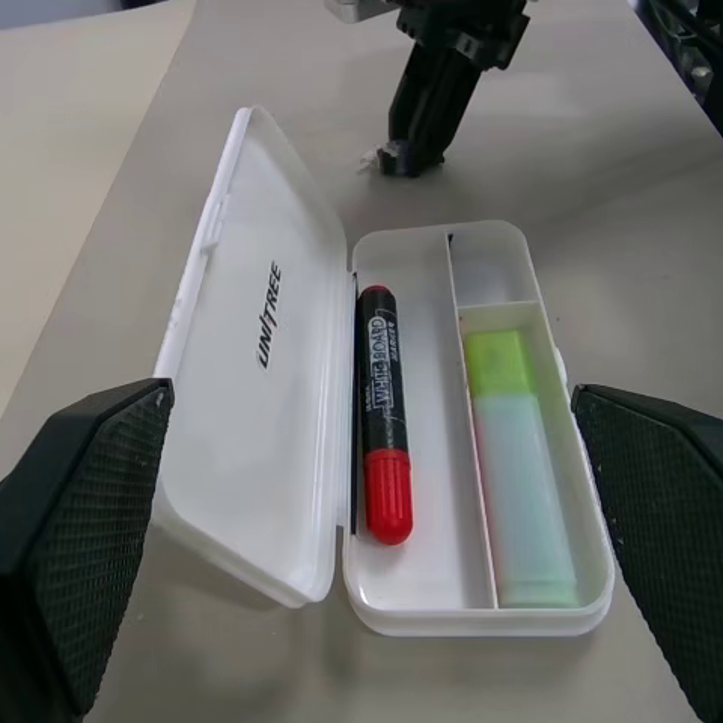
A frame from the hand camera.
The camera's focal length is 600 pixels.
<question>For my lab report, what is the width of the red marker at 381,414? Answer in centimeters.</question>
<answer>It's about 1.8 centimeters across.</answer>
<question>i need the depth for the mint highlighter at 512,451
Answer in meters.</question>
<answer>Somewhere near 0.222 meters.</answer>
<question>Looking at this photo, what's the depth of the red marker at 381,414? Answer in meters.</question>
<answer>Estimated at 0.225 meters.</answer>
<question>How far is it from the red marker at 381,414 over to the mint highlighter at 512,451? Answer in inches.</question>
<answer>Roughly 2.0 inches in a straight line.</answer>
